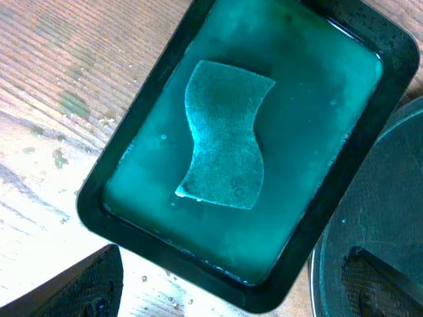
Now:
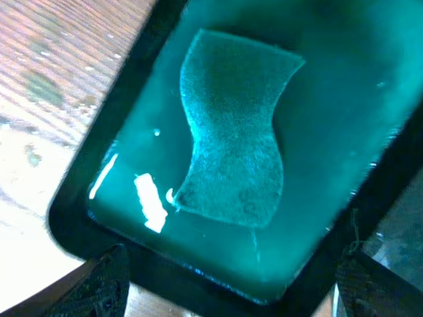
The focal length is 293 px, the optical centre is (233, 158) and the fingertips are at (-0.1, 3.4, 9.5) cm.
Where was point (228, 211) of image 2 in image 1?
[222, 195]
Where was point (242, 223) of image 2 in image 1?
[233, 205]
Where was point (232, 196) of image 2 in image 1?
[225, 182]
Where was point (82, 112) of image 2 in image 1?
[104, 124]
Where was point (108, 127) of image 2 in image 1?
[127, 132]
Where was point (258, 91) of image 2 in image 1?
[243, 103]
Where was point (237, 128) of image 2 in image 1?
[228, 129]
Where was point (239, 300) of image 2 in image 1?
[231, 280]
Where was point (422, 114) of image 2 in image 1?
[363, 122]
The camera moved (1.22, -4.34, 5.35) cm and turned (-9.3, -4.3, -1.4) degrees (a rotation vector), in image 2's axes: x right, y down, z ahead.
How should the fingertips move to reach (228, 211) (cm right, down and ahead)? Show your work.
Match in image 1: (222, 195)
Lens distortion: small
Corrected for the turn = (222, 195) rotated by (9.3, 4.3, 1.4) degrees = (244, 147)
Shift in y = 147 − 211 = -64 px
Pixels from centre = 147 − 158 = -11 px
Depth = (focal length × move down − pixels from centre × move ahead) / shift = (293 × (-4.34) − (-11) × 5.35) / (-64) = (-1271.62 − (-58.85)) / (-64) = -1212.77 / (-64) = 18.9 cm
Right of the camera = (x − centre x) × depth / focal length = (228 − 233) × 18.9 / 293 = -0.3 cm
Down from the camera = (y − centre y) × depth / focal length = (211 − 158) × 18.9 / 293 = 3.4 cm
From the fingertips = (right, down, depth) − fingertips = (-0.3, 3.4, 18.9) − (-0.1, 3.4, 9.5) = (-0.2, 0.0, 9.4) cm
Between the fingers? no
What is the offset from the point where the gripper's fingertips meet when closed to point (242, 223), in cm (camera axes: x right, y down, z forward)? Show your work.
Match in image 1: (233, 205)
Lens distortion: small
Corrected for the turn = (233, 205) rotated by (9.3, 4.3, 1.4) degrees = (254, 157)
Shift in y = 157 − 223 = -66 px
Pixels from centre = 157 − 158 = -1 px
Depth = (focal length × move down − pixels from centre × move ahead) / shift = (293 × (-4.34) − (-1) × 5.35) / (-66) = (-1271.62 − (-5.35)) / (-66) = -1266.27 / (-66) = 19.2 cm
Right of the camera = (x − centre x) × depth / focal length = (242 − 233) × 19.2 / 293 = 0.6 cm
Down from the camera = (y − centre y) × depth / focal length = (223 − 158) × 19.2 / 293 = 4.3 cm
From the fingertips = (right, down, depth) − fingertips = (0.6, 4.3, 19.2) − (-0.1, 3.4, 9.5) = (0.7, 0.9, 9.7) cm
Between the fingers? no
